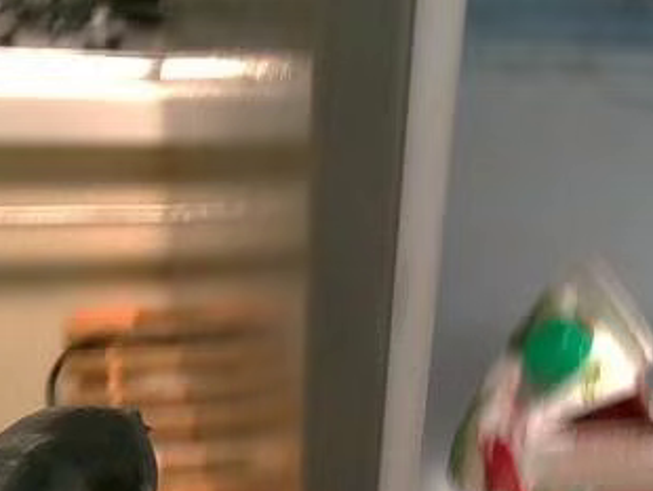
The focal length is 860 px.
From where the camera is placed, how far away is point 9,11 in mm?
800

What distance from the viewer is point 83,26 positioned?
29.05 inches

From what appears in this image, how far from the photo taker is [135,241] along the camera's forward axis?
65.2 centimetres

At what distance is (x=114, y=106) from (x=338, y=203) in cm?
43.2

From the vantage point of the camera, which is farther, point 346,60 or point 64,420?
point 346,60

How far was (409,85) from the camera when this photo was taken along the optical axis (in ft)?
0.678

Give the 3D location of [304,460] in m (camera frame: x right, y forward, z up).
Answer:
(-0.006, 0.237, -0.060)

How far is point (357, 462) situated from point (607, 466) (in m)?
0.128

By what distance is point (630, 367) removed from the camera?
0.297m

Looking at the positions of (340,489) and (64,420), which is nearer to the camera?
(64,420)

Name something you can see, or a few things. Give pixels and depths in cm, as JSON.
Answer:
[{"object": "small carton", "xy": [565, 426], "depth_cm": 30.5}]

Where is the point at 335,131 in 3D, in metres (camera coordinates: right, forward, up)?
(0.002, 0.206, 0.026)

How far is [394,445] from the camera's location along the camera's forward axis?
9.53 inches

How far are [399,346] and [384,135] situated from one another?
2.29 inches

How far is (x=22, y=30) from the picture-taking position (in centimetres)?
71.1

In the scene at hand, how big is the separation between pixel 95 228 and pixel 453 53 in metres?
0.480

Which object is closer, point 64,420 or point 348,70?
point 64,420

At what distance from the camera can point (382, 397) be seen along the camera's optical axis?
23.4 centimetres
